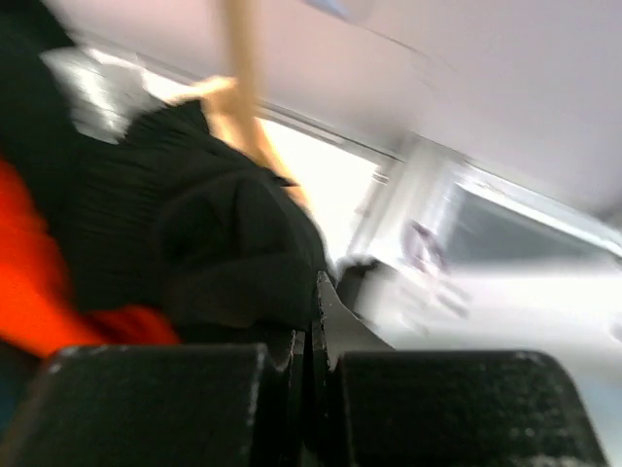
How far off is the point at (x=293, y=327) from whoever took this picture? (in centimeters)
Close to 9.0 cm.

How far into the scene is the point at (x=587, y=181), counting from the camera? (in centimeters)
About 47.2 cm.

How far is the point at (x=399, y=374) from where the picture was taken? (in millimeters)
The camera is 33 mm from the point at (x=399, y=374).

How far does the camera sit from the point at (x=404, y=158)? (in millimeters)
Depth: 542 mm.

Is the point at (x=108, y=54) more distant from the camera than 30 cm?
Yep.

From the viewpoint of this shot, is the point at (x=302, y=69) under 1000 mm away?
Yep.

